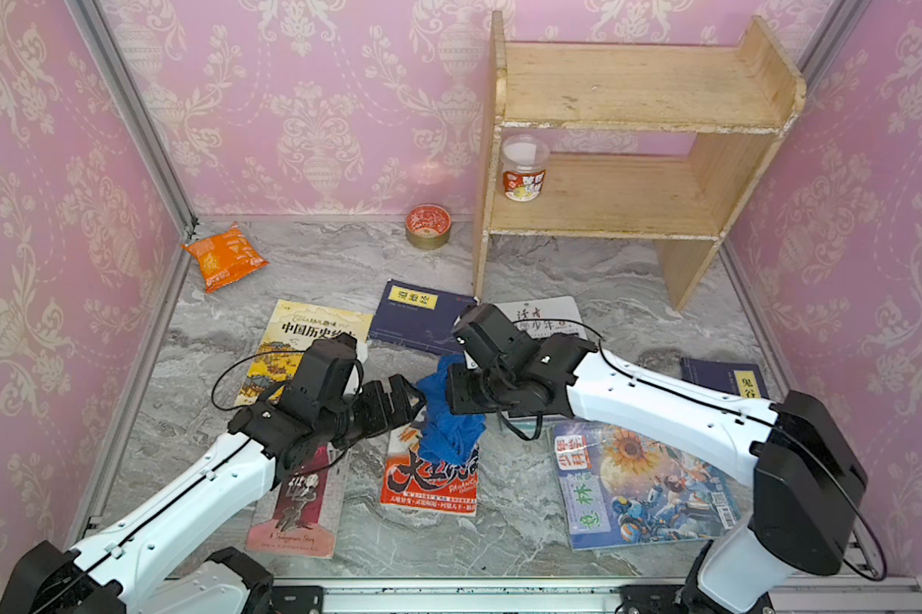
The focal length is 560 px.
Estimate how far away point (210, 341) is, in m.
1.032
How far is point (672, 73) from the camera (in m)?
0.834
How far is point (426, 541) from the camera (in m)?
0.811
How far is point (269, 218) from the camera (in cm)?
126.0
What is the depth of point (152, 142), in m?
1.092
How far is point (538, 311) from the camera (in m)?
1.071
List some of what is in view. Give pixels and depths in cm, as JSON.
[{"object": "orange snack bag", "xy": [225, 260], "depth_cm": 111.2}, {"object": "wooden two-tier shelf", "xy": [735, 101], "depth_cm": 78.8}, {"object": "white red cup", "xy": [525, 158], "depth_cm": 94.5}]
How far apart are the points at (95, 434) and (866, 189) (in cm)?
131.3
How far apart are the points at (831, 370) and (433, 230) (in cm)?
75.5
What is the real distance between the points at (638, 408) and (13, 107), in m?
0.873
